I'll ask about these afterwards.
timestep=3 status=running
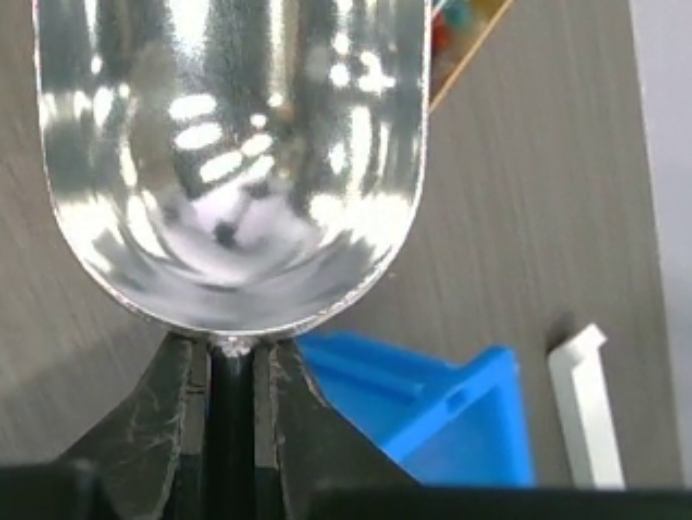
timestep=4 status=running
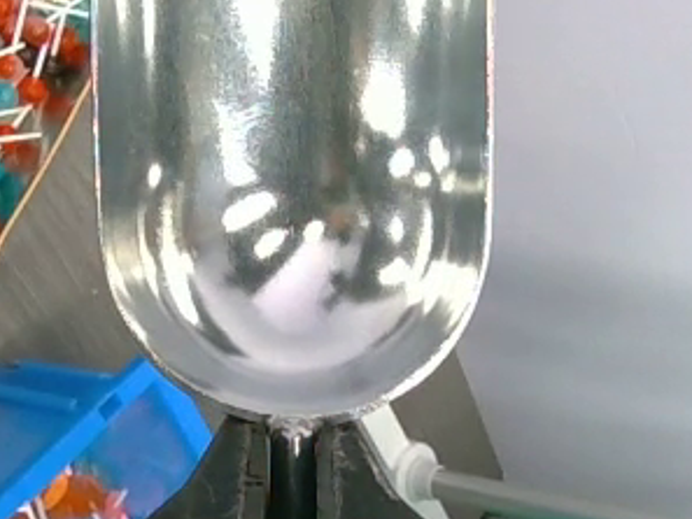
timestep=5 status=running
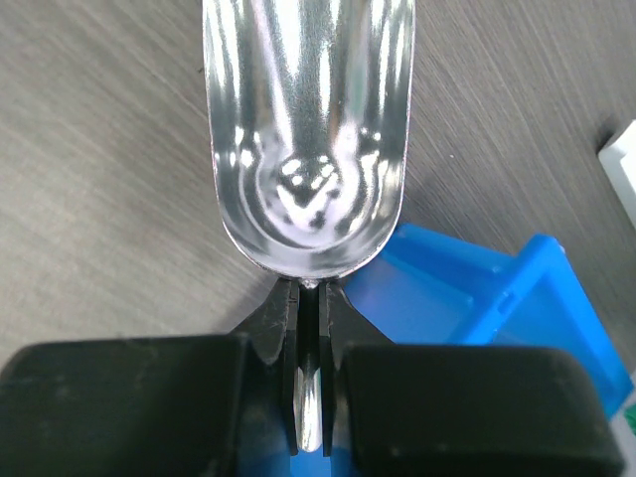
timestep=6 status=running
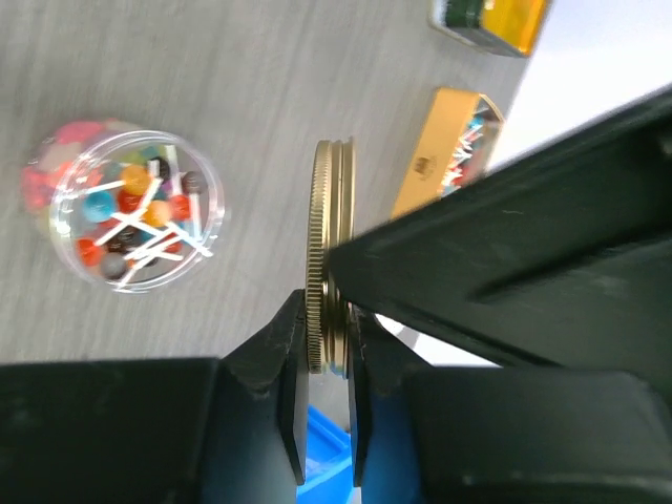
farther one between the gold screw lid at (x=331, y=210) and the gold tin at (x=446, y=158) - the gold tin
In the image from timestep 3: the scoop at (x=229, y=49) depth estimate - 0.119 m
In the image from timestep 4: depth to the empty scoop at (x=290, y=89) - 0.117 m
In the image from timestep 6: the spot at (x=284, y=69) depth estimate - 0.299 m
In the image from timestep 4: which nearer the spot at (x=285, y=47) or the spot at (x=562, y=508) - the spot at (x=285, y=47)
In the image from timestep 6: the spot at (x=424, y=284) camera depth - 0.089 m
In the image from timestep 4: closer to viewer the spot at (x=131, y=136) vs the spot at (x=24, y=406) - the spot at (x=131, y=136)
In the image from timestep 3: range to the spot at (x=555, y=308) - 0.577 m
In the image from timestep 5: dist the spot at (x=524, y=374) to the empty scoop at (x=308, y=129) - 0.103 m
